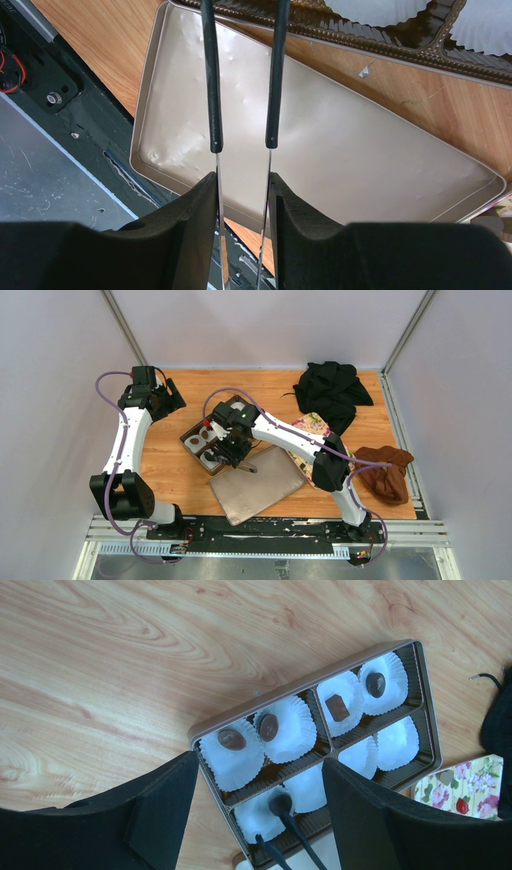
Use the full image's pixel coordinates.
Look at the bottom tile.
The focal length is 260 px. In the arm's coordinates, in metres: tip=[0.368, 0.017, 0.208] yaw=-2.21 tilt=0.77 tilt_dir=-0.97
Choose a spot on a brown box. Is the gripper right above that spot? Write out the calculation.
Brown box: pixel (422, 694)
Going straight down, the gripper lands at: (220, 723)
Offset right in the picture ≈ 0.281 m
Offset up in the picture ≈ 0.034 m
Picture right, in the arm's axes = (cos(yaw), sin(yaw)) = (cos(-2.21), sin(-2.21)) = (-0.597, -0.803)
Picture up, in the arm's axes = (-sin(yaw), cos(yaw)) = (0.803, -0.597)
Move = offset right × picture right + offset up × picture up = 0.281 × (-0.597, -0.803) + 0.034 × (0.803, -0.597) = (-0.140, -0.246) m
Goal = tip + move = (0.368, 0.017) + (-0.140, -0.246) = (0.228, -0.229) m
Distance to move = √((-0.140)² + (-0.246)²) = 0.283 m
Lined up (within 0.02 m)? 0.283 ≥ 0.02, so no
